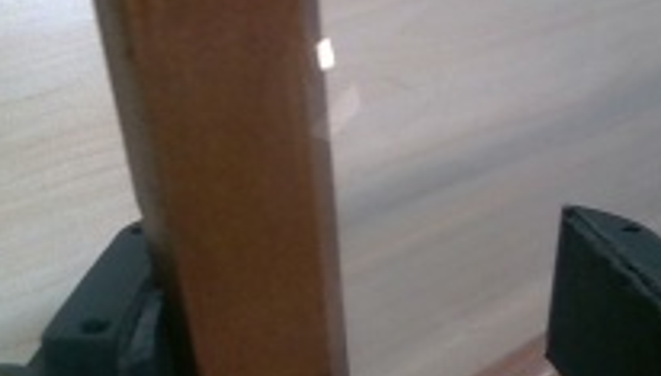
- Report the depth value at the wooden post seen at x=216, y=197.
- 2.7 inches
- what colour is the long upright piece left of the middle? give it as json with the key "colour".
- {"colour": "brown"}
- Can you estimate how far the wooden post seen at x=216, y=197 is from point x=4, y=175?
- 5.4 inches
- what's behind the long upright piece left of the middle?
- a pale surface with a wood-like grain is behind it.
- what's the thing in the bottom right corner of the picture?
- it's one of the gripper's fingers.
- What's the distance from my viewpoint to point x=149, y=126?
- 2.5 inches
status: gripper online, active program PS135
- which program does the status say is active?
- the active program is PS135.
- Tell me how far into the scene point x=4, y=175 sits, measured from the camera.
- 7.2 inches
